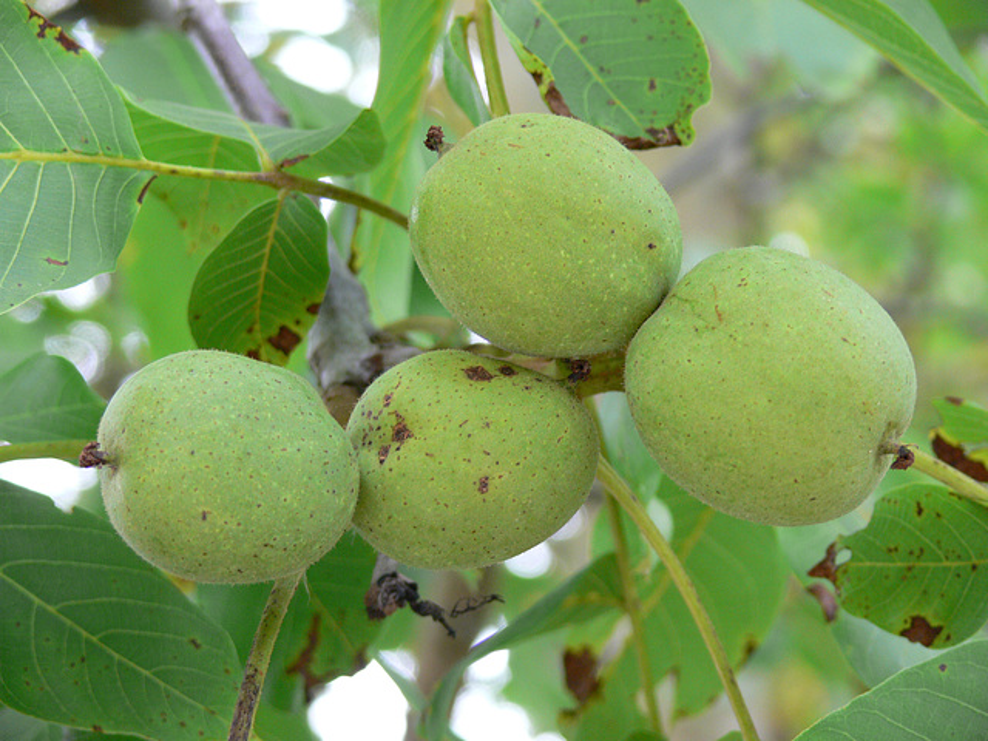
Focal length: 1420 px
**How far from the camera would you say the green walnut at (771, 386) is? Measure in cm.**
It's 21.4 centimetres away.

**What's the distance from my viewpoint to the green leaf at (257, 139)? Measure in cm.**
The camera is 26.4 centimetres from the green leaf at (257, 139).

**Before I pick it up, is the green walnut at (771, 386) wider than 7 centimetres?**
No

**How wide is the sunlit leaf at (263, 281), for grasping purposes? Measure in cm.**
Just about 2.4 centimetres.

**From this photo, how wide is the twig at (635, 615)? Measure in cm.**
Roughly 0.3 centimetres.

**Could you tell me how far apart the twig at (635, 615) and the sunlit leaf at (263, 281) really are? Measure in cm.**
Just about 10.7 centimetres.

